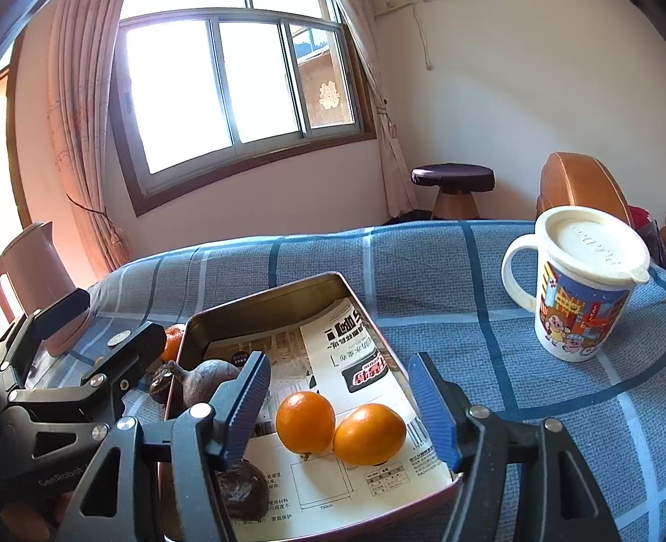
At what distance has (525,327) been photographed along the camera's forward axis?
0.640 ft

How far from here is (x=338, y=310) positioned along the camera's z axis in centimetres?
25.2

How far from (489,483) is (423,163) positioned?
8.204 ft

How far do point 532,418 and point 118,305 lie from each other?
0.553 metres

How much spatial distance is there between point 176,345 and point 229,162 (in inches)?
50.88

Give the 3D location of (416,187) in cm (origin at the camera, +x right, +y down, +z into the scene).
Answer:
(73.8, -74.4, 227.1)

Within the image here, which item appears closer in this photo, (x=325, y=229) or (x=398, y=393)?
(x=398, y=393)

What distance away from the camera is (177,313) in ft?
1.014

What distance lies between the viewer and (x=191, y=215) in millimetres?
1152

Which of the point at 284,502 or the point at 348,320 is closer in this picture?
the point at 284,502

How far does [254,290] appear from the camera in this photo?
29.5 cm

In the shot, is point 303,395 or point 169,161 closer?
point 303,395

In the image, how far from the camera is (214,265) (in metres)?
0.321

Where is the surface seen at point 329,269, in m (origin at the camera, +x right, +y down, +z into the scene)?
(-0.003, -0.002, 0.277)

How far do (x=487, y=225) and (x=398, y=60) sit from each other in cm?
241.6

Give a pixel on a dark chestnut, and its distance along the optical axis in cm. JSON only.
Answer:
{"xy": [242, 491], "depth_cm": 10.2}

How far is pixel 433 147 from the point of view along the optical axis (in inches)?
81.47

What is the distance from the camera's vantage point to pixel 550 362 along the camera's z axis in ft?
0.518

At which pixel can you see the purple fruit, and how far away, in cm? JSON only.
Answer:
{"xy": [211, 380], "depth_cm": 15.0}

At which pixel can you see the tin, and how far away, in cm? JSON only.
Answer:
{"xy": [264, 300], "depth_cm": 23.9}
